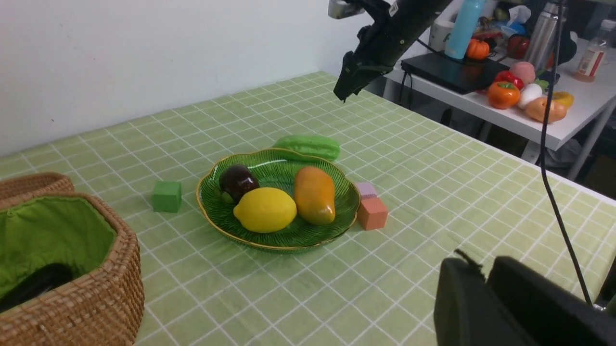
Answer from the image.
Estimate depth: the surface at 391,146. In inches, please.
34.6 inches.
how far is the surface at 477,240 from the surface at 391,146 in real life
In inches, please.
11.1 inches.
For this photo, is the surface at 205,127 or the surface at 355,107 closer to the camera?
The surface at 205,127.
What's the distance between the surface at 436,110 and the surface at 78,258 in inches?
42.1 inches.
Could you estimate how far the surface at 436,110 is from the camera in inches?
51.1 inches.
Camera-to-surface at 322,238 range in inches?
23.6 inches.
